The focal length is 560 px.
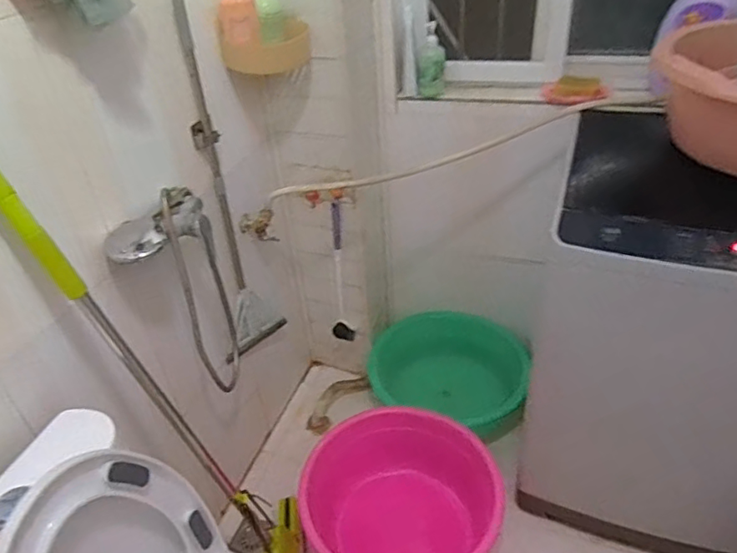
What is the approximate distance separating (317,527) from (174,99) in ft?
3.30

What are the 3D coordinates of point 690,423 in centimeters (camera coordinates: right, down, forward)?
(64.2, 29.4, 115.1)

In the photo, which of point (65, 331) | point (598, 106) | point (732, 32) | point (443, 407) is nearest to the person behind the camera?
point (65, 331)

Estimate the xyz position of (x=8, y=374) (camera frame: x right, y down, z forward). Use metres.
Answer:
(-0.562, 0.153, 0.843)

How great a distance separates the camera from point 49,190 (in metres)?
0.85

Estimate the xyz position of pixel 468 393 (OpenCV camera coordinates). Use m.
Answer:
(0.318, 0.374, 1.801)

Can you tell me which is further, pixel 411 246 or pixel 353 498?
pixel 411 246

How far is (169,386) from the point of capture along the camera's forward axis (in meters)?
1.23

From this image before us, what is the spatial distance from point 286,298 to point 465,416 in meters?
0.69

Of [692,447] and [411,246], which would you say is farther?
[411,246]

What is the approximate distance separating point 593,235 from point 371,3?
0.85 meters

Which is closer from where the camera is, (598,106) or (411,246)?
(598,106)

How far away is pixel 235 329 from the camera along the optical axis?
4.777ft

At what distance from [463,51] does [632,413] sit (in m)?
1.13

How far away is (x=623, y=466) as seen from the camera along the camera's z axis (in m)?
1.26

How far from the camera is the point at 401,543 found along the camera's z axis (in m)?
1.58

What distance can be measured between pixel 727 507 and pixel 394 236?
109.9 centimetres

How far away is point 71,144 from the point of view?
2.952ft

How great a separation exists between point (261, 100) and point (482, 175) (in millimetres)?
636

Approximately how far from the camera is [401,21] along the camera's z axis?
1.48m

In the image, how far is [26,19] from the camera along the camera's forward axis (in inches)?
31.15

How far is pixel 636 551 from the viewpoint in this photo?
1364 millimetres

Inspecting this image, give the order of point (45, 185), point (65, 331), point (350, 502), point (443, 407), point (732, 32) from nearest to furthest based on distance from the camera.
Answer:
point (45, 185)
point (65, 331)
point (732, 32)
point (350, 502)
point (443, 407)
